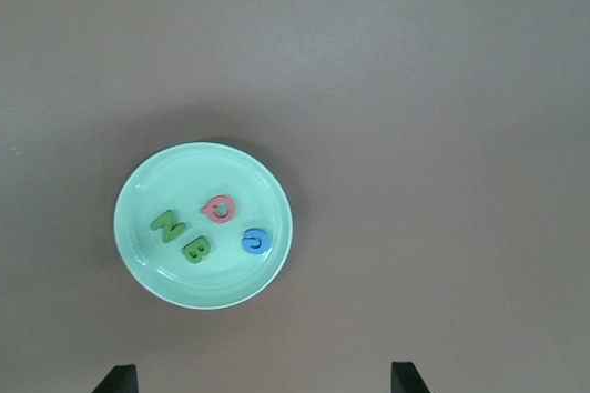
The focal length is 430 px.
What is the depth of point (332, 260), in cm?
53.4
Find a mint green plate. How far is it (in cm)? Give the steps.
Pixel: (217, 272)
Opposite edges: (141, 164), (264, 286)
Span in pixels = √((264 - 141)² + (286 - 164)²) = 173 px
Actual span ≈ 19.6 cm
Distance = focal length × actual span / span in pixels = 430 × 19.6 / 173 = 48.7 cm
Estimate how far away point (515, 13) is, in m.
0.47
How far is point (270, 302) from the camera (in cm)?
54.3
